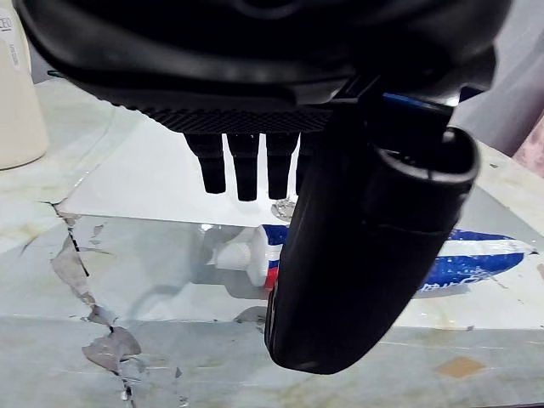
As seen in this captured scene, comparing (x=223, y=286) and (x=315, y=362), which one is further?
(x=223, y=286)

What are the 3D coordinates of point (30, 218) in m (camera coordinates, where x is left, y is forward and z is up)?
(0.179, 0.181, -0.004)

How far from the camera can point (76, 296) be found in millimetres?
142

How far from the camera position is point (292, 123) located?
0.229 ft

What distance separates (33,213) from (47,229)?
0.083 feet

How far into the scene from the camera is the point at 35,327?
0.135 meters

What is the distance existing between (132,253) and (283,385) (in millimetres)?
143

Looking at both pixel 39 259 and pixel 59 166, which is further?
pixel 59 166

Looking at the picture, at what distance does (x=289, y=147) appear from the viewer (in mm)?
119

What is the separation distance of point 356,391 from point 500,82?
0.756 meters

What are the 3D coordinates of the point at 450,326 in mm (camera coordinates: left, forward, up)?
(-108, 168, -74)

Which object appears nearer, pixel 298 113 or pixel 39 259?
pixel 298 113

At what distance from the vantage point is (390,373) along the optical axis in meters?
0.196

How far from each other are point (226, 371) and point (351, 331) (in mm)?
146

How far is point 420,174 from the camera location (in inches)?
1.58

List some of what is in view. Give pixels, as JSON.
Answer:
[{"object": "tube", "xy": [458, 259]}]

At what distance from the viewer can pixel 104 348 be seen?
0.147 m

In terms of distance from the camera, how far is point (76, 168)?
0.240 meters
